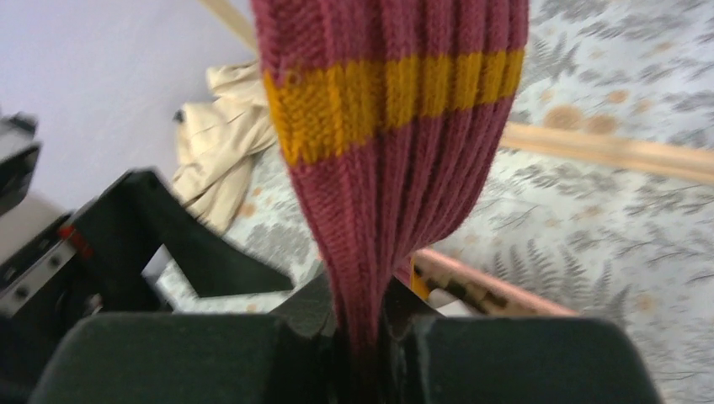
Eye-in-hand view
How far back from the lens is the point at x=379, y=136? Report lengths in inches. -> 2.8 inches from the camera.
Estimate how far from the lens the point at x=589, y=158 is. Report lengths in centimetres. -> I'd say 39.1 centimetres.
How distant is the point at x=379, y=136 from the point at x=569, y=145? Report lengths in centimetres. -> Approximately 37.4 centimetres.
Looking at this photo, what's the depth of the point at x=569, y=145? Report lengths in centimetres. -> Around 37.4 centimetres.
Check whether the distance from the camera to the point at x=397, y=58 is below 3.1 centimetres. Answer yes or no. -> no
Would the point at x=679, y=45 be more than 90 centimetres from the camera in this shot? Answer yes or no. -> no
